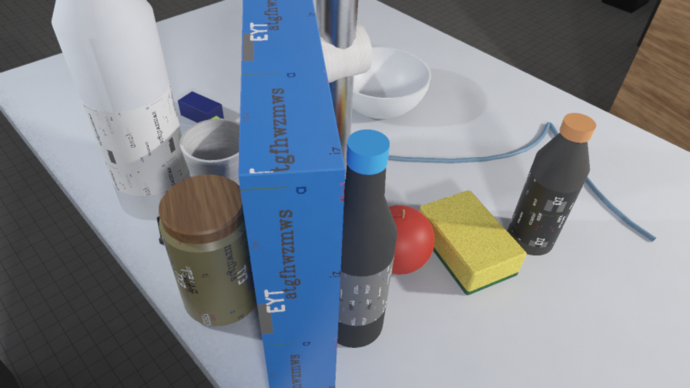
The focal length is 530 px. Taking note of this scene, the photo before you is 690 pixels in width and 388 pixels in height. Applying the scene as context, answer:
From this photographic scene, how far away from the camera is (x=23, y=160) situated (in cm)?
171.0

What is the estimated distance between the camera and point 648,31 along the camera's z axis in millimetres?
1559

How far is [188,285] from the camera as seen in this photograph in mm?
475

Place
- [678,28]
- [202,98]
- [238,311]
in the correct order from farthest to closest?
[678,28]
[202,98]
[238,311]

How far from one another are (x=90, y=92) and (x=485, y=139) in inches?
20.00

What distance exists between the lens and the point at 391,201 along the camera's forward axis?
65.5 cm

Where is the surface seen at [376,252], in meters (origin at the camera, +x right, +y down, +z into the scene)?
(0.025, 0.046, 0.413)

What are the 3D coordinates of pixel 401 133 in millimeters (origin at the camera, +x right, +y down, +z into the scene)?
(81, -86, 753)

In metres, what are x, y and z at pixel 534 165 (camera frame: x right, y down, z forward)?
(0.195, -0.029, 0.540)

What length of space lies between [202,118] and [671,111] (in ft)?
4.755

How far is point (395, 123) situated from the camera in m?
0.769

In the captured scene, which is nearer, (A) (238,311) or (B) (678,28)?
(A) (238,311)

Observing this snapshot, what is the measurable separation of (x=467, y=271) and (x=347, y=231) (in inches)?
7.43

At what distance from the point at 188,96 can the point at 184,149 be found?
24.4cm

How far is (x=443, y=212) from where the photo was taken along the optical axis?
1.940 ft

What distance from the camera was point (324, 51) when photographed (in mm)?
502

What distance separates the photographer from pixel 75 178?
26.17 inches

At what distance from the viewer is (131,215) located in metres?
0.620

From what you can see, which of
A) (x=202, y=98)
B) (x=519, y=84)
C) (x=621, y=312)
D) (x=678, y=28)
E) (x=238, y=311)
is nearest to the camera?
(x=238, y=311)

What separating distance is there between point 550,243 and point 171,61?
25.58 inches

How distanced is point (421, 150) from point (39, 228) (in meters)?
1.264

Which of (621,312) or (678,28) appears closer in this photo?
(621,312)
